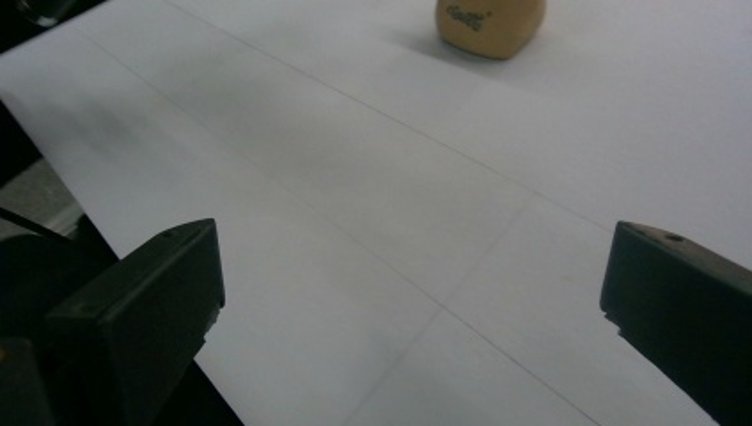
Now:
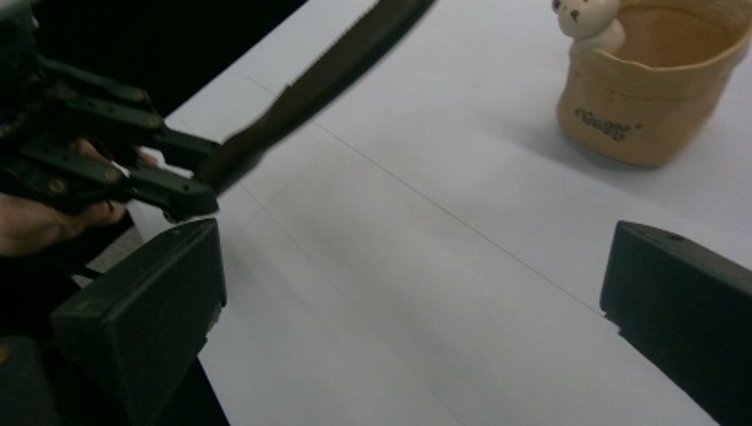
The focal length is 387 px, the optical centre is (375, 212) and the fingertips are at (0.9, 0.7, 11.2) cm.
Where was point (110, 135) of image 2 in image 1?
out of view
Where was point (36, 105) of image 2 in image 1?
out of view
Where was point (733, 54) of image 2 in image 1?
out of view
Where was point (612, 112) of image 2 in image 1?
[471, 3]
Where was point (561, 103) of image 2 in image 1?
[438, 8]
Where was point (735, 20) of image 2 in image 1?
out of view
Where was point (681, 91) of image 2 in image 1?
out of view
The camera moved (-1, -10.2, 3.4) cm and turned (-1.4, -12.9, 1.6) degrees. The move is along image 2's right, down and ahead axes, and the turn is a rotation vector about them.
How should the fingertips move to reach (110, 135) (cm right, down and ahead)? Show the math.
In image 1: out of view, so can't triangulate
Depth by eye ≈ 20.8 cm
Right of the camera ≈ -14.4 cm
Down from the camera ≈ -4.2 cm
Offset = (right, down, depth) − fingertips = (-14.4, -4.2, 20.8) − (0.9, 0.7, 11.2) = (-15.3, -4.9, 9.6) cm
Between the fingers? no
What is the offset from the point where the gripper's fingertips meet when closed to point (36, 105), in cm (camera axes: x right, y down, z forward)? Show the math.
In image 1: out of view, so can't triangulate
Depth by eye ≈ 19.0 cm
Right of the camera ≈ -16.8 cm
Down from the camera ≈ -5.3 cm
Offset = (right, down, depth) − fingertips = (-16.8, -5.3, 19.0) − (0.9, 0.7, 11.2) = (-17.7, -6.0, 7.8) cm
Between the fingers? no
